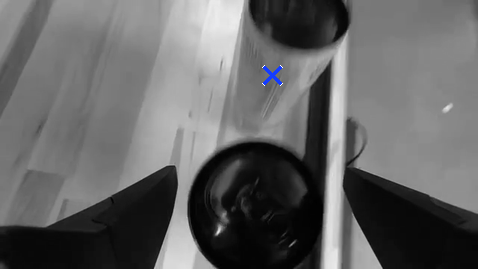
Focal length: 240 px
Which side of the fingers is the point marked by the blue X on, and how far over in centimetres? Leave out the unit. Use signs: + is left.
-0.6
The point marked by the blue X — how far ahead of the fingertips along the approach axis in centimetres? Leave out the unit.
4.8
